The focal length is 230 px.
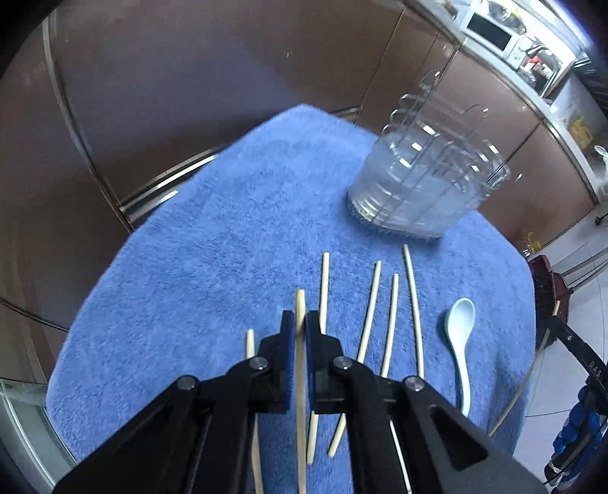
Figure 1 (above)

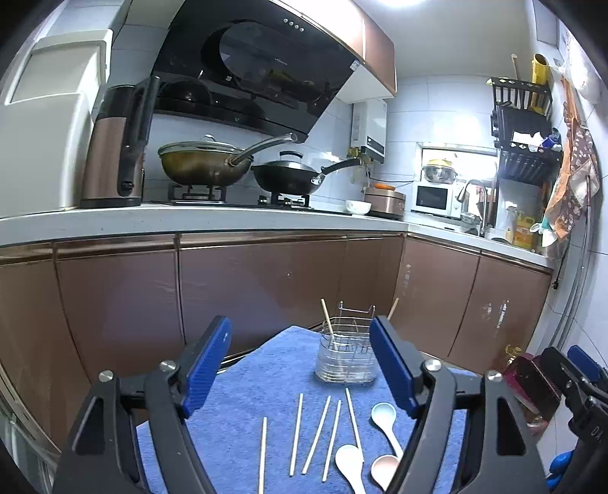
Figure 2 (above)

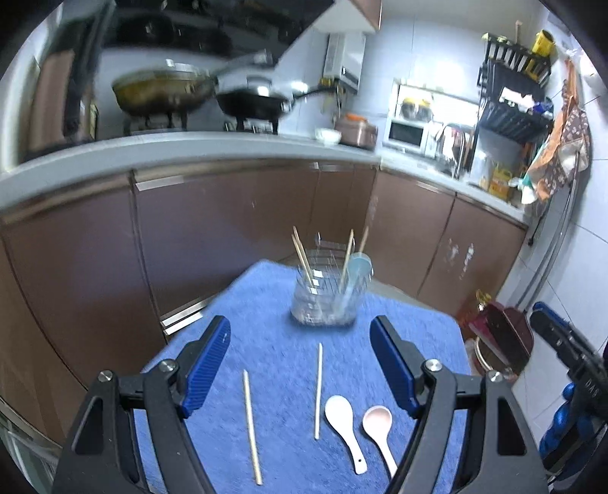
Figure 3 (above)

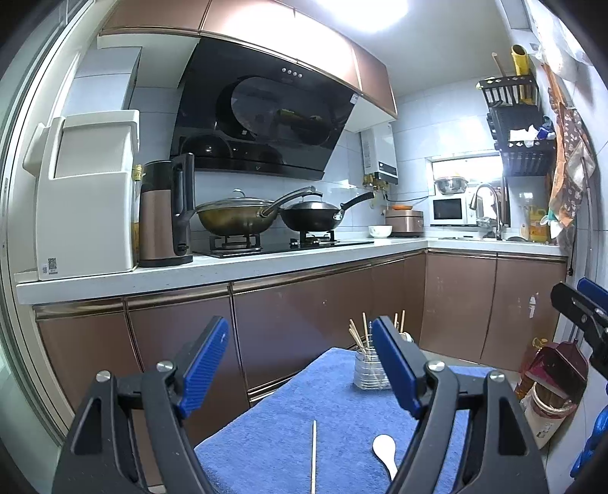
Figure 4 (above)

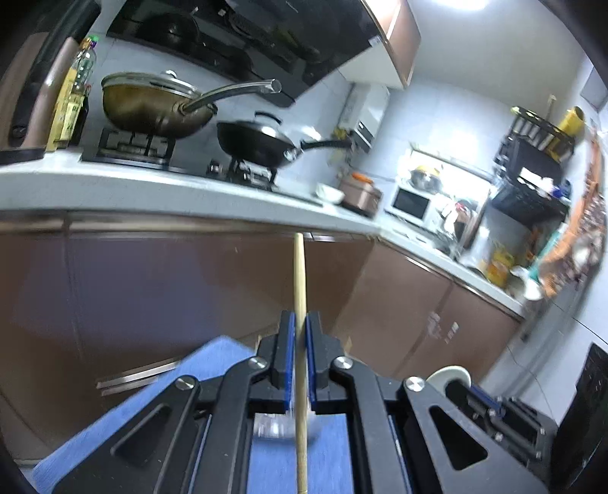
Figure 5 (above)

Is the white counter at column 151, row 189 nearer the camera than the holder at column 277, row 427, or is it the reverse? the white counter
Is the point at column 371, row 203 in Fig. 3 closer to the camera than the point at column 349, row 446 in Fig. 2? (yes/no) no
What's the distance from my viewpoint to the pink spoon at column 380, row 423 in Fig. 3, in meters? approximately 0.271 m
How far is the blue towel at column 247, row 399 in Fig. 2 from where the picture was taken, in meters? approximately 0.379 m
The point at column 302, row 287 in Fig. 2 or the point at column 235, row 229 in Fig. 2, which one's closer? the point at column 235, row 229 in Fig. 2
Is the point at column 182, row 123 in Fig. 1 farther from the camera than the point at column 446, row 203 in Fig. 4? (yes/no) no
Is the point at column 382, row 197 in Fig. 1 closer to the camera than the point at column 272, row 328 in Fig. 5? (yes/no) yes
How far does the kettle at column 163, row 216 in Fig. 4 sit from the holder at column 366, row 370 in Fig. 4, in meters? approximately 0.611 m
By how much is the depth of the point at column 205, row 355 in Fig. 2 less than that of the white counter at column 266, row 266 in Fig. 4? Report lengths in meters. 0.503 m
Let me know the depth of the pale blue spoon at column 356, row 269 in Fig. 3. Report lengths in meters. approximately 0.449 m
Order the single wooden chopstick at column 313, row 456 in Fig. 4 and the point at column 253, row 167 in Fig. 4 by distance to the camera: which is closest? the single wooden chopstick at column 313, row 456 in Fig. 4
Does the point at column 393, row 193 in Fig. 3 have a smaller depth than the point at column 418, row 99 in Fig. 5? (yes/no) yes
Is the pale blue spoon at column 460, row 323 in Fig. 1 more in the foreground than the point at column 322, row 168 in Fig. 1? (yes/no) yes
